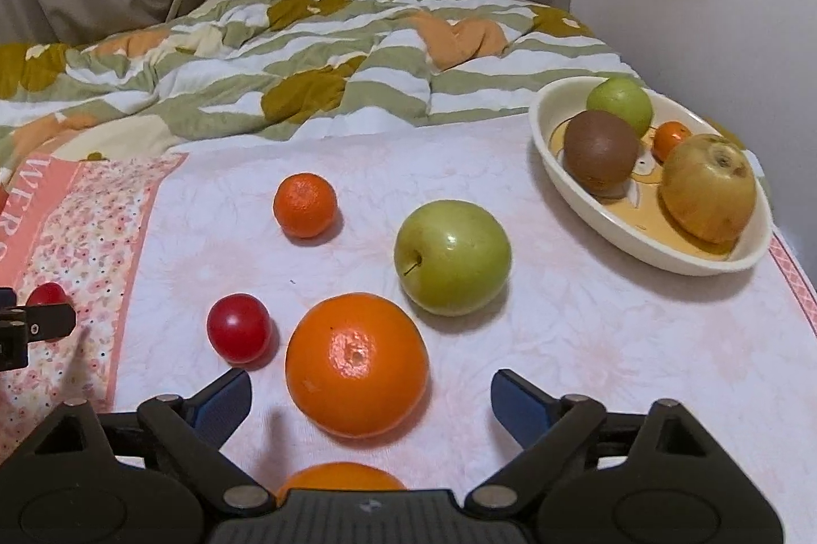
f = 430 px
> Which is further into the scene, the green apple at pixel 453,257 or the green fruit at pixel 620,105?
green fruit
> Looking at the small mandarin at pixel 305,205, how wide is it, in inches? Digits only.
1.4
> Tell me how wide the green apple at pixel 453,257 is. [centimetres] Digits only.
5.3
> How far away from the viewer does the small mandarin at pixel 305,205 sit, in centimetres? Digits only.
22.6
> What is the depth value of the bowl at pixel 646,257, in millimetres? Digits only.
201
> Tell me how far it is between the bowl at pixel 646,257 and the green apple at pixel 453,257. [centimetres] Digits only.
12.2
